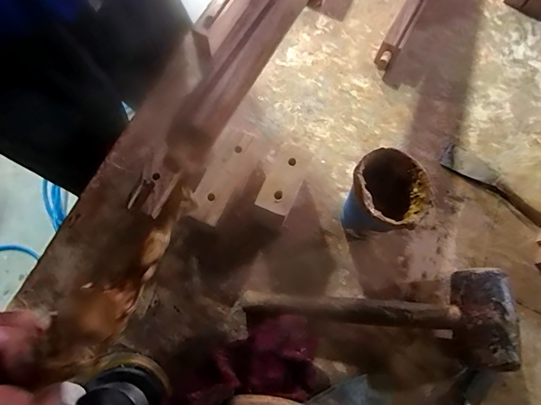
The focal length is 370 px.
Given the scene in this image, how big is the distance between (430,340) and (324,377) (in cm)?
14.3

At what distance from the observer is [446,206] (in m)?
0.517

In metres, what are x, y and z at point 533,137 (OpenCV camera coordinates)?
(0.397, -0.098, 0.556)

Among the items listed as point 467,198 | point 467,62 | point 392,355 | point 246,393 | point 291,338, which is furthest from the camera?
point 467,62

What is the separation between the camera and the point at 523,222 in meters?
0.518

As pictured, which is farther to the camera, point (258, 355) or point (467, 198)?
point (467, 198)

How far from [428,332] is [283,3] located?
41.4 centimetres

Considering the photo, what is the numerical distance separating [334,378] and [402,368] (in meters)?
0.084

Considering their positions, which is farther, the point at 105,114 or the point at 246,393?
the point at 105,114

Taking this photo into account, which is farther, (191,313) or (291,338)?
(191,313)

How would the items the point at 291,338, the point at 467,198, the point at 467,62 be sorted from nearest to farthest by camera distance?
the point at 291,338
the point at 467,198
the point at 467,62

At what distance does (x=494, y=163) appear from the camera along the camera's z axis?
21.23 inches

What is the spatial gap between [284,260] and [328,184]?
0.412 feet

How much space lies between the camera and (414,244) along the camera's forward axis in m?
0.501

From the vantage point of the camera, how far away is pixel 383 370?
44.2 cm

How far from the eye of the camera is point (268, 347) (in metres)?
0.393

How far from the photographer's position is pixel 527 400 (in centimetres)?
44.3

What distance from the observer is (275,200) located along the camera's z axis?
429mm

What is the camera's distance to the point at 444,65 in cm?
59.7

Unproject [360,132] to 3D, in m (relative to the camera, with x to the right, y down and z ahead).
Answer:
(0.134, -0.104, 0.549)

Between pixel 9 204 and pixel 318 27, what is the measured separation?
119.5 centimetres

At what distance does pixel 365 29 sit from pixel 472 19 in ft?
0.623

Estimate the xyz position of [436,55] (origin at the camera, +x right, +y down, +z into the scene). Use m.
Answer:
(0.272, -0.241, 0.603)
